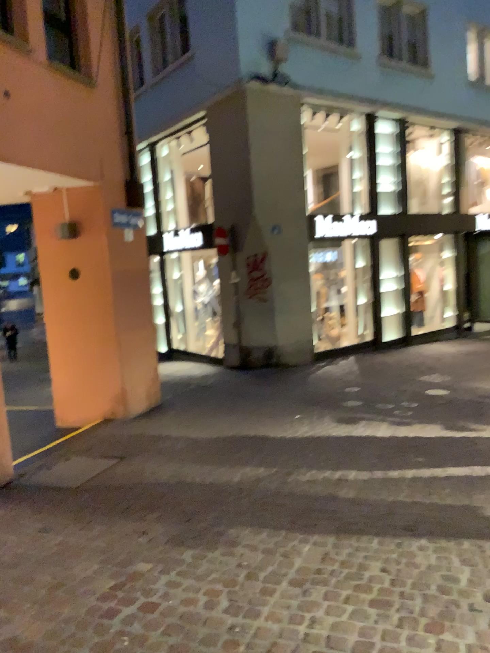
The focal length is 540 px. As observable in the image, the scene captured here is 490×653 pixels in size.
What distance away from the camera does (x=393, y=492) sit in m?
3.85

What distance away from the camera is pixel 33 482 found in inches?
169

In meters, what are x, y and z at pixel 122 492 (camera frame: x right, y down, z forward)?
(-0.90, 1.28, 4.03)

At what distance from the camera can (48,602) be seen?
2.59 metres

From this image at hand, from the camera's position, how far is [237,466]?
454 centimetres

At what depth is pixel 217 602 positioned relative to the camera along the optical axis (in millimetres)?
2555

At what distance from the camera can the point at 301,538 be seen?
320 centimetres

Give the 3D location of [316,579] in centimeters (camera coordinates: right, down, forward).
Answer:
(36, 131, 274)

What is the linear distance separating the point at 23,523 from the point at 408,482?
2.71 meters

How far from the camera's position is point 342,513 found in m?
3.54

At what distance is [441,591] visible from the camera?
2566mm

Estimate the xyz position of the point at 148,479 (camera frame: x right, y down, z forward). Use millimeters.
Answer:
(-756, 1263, 4289)

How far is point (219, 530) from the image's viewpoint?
3.35m

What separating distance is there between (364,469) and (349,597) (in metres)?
1.85
